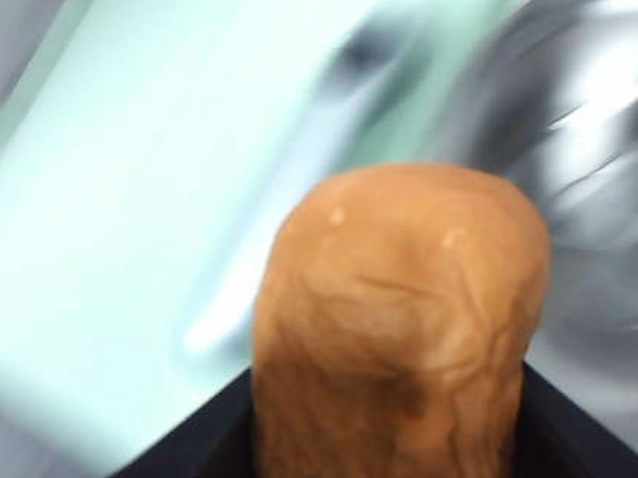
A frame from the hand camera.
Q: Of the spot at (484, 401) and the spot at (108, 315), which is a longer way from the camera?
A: The spot at (108, 315).
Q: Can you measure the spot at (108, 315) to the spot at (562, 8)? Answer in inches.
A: Estimated: 8.0 inches.
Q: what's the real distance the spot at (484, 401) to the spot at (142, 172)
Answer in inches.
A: It comes to 8.6 inches.
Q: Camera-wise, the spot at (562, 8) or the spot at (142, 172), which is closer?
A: The spot at (562, 8) is closer.
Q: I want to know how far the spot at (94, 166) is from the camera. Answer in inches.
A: The depth is 11.3 inches.
